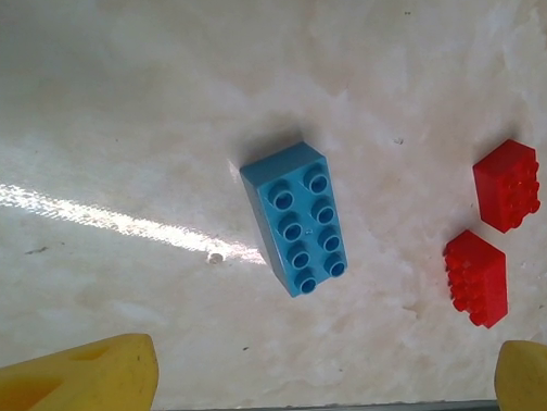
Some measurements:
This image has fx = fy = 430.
Input: Which side of the blue brick at (289,183), left or right from the camera's view, can a gripper come in from sideways with no risk of bumping the red lego at (506,174)?
Output: left
Input: Which side of the blue brick at (289,183), left or right as the camera sees it, would you poke so that it slides closer to the red lego at (506,174)?
Output: left
